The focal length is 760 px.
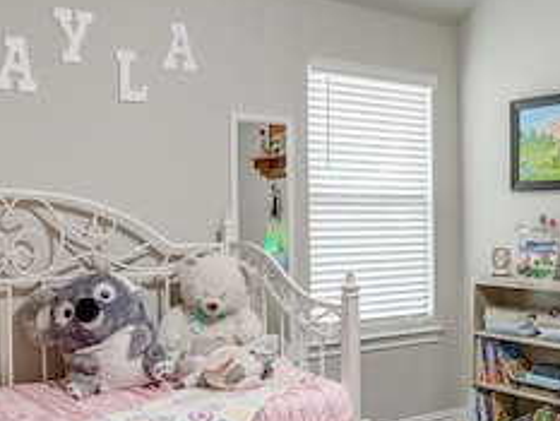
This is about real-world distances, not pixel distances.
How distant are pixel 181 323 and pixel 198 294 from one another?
13cm

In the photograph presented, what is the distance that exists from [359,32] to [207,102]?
0.95 metres

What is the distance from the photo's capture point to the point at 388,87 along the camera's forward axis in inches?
156

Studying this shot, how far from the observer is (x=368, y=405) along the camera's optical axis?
3786mm

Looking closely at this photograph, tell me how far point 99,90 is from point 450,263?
2084 millimetres

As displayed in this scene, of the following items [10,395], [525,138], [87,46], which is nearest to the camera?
[10,395]

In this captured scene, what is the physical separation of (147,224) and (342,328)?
3.37ft

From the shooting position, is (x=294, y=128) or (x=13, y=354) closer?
(x=13, y=354)

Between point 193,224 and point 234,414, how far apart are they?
119 centimetres

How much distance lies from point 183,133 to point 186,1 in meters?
0.58

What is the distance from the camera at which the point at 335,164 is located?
3.76m

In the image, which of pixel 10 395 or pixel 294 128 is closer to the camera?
pixel 10 395

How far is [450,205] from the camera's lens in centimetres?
413

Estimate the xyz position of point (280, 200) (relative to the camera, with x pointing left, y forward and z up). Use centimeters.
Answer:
(-1, 357, 4)

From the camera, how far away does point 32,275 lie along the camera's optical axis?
293 centimetres

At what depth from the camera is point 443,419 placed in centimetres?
403

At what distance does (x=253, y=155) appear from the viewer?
11.6 ft

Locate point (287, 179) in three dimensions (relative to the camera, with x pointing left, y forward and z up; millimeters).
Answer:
(-44, 3591, 145)

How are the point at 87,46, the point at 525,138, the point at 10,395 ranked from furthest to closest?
the point at 525,138
the point at 87,46
the point at 10,395

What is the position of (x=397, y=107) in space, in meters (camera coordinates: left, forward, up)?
(-0.63, 3.99, 0.54)

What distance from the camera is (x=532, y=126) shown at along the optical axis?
3.70m

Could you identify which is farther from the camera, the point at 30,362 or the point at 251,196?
the point at 251,196

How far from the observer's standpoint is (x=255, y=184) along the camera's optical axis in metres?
3.52
